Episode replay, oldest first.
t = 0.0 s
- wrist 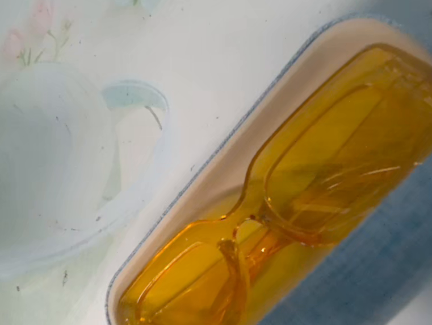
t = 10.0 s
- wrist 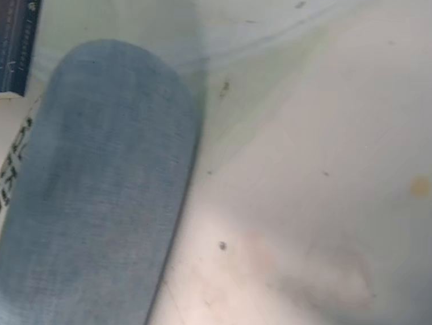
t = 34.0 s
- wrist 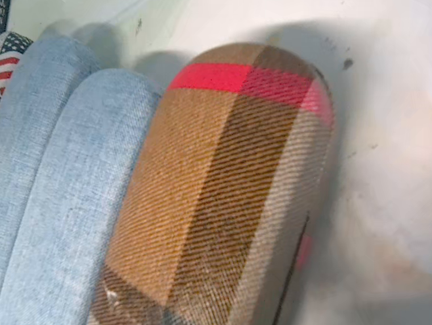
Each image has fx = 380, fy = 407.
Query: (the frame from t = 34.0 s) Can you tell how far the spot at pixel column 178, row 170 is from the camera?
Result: Around 4.4 inches.
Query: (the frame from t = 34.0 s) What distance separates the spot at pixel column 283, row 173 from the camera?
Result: The camera is 3.9 inches from the spot at pixel column 283, row 173.
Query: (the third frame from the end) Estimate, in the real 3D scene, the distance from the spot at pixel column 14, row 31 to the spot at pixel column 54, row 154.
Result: It comes to 4.6 inches.
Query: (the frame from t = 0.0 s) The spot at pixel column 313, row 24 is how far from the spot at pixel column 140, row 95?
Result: 3.9 inches
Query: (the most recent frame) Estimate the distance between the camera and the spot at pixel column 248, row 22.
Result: 6.5 inches, roughly.
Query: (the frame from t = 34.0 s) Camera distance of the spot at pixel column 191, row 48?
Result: Close to 7.1 inches.
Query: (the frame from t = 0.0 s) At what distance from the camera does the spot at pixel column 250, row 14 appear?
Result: About 7.8 inches from the camera.
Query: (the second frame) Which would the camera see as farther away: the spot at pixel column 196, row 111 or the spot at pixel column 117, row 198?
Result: Farther: the spot at pixel column 196, row 111
